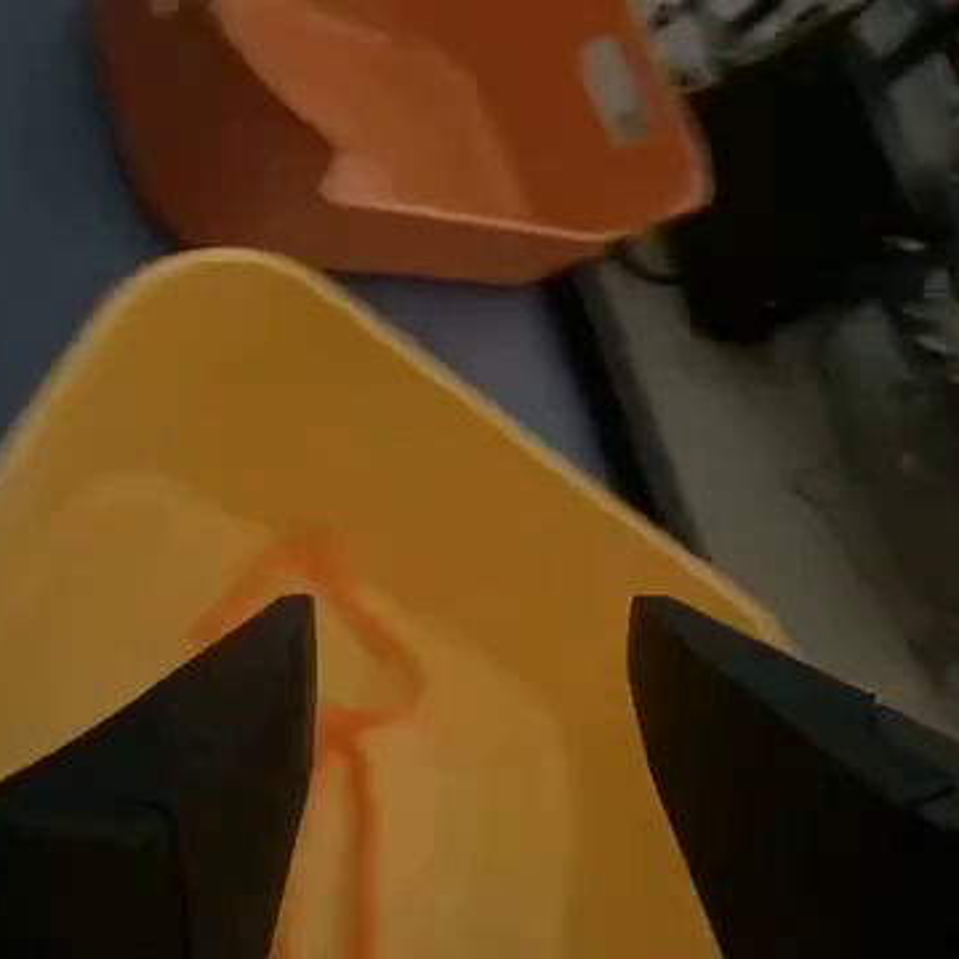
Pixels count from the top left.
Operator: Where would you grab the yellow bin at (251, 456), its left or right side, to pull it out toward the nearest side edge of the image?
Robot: left
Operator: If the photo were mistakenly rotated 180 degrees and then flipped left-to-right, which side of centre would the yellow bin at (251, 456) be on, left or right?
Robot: left
